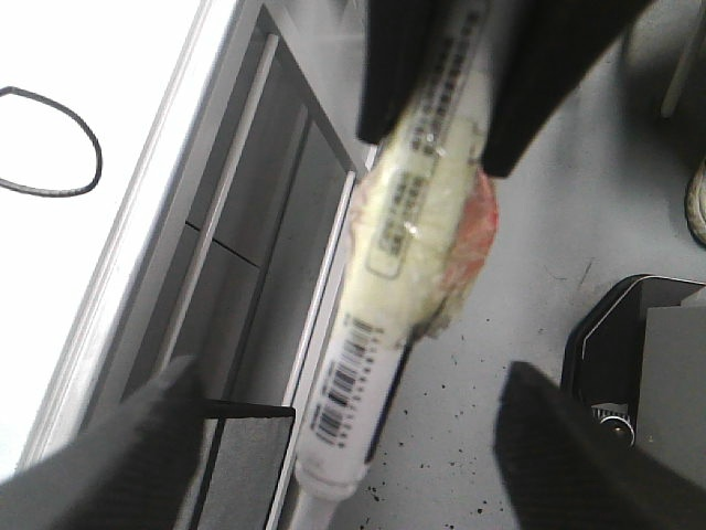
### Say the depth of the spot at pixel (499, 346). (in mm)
1023 millimetres.

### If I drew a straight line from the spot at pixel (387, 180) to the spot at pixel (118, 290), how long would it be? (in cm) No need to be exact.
22 centimetres.

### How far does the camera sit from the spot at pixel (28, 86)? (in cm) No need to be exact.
25 centimetres.

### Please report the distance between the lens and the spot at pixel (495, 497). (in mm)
939 millimetres.

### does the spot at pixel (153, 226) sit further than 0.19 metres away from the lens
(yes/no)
Yes.

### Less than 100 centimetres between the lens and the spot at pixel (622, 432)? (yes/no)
Yes.

